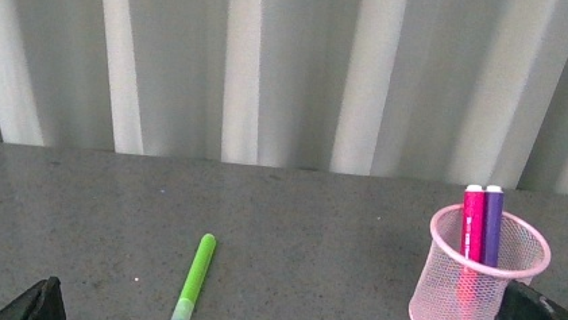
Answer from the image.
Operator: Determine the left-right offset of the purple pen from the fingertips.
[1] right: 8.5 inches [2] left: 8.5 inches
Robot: 1
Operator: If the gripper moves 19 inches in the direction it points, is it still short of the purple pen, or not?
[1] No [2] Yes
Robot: 1
